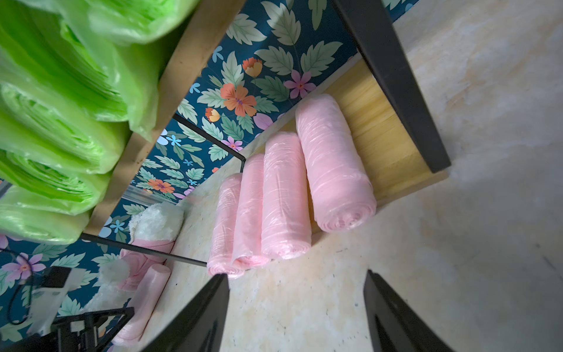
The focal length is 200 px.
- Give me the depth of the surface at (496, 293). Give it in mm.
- 106 millimetres from the camera.
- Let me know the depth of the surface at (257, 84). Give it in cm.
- Around 39.7 centimetres.
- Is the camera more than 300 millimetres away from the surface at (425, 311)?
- No.
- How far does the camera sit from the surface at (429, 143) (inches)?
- Depth: 4.6 inches.
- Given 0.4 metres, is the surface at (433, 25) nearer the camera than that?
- Yes.
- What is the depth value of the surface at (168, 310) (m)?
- I'd say 0.406 metres.
